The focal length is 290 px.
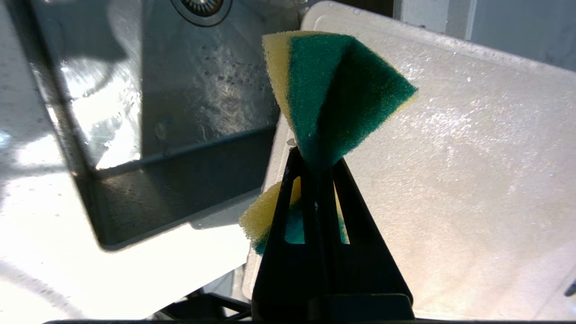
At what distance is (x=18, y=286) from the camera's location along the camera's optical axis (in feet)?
0.82

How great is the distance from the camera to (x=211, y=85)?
539 millimetres

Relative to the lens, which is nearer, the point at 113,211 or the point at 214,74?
the point at 113,211

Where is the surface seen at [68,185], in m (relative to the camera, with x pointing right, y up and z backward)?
(-0.196, -0.017, -0.255)

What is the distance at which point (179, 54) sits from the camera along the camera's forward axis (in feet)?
1.62

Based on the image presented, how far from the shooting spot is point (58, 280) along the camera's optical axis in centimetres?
26.8

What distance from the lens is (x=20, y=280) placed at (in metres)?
0.25

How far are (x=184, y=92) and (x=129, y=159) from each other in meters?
0.15

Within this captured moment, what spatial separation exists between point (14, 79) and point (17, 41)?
0.093ft

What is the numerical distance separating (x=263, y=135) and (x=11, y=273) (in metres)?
0.44

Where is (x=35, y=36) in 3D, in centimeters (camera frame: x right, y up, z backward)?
(-32.6, 16.6, -37.1)

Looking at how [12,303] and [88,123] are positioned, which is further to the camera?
[88,123]

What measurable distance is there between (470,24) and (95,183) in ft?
2.33

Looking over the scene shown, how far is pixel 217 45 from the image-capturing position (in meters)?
0.53

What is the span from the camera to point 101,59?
0.42m

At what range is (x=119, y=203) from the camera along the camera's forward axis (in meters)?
0.38

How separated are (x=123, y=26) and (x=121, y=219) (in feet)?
0.96

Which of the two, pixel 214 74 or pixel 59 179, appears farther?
pixel 214 74

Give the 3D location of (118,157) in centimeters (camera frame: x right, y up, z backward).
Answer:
(-27.6, 1.3, -46.7)

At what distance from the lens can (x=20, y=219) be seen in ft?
0.78

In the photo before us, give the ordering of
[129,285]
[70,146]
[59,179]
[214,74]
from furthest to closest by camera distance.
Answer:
[214,74] > [70,146] > [129,285] > [59,179]

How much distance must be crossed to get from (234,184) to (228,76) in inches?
9.42

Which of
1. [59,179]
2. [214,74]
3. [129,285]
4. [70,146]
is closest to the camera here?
[59,179]
